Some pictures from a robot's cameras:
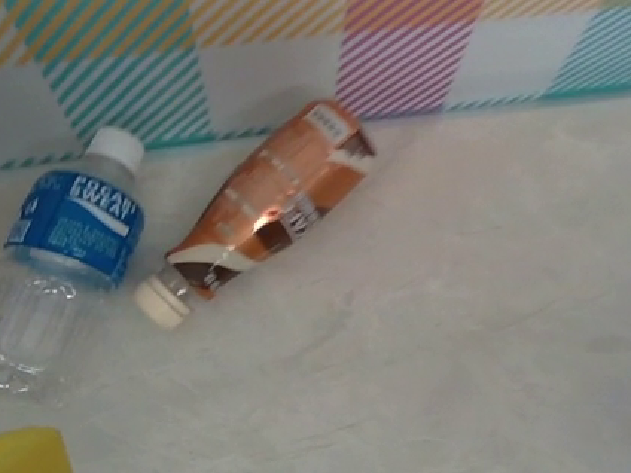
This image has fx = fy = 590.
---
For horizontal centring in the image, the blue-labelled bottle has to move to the right.
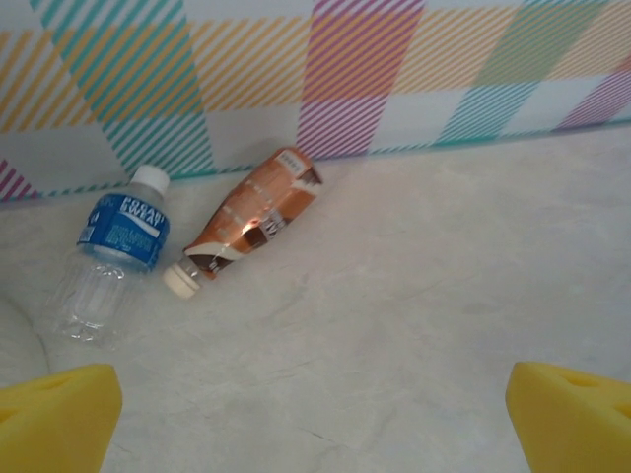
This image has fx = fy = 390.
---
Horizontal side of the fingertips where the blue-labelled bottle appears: left
